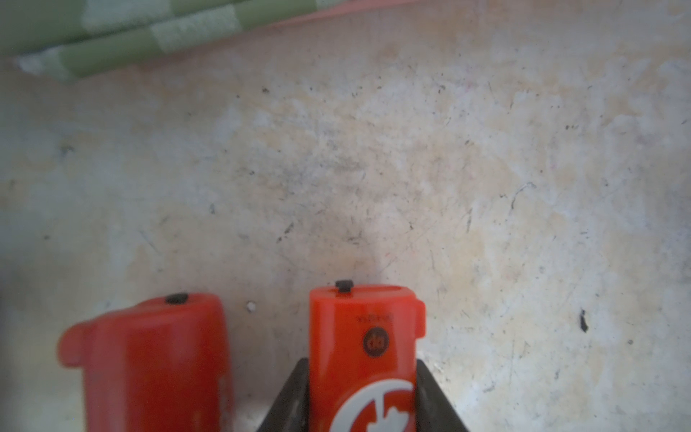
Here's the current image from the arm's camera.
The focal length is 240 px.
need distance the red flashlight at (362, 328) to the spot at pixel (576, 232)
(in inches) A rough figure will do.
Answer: ~5 inches
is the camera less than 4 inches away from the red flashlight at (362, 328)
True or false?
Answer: True
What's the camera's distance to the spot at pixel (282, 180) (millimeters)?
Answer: ~95 millimeters
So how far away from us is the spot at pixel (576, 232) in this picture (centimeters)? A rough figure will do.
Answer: ~12 centimeters
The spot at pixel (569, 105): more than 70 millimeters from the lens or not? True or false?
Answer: True
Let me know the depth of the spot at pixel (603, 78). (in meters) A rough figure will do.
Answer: ~0.12 meters
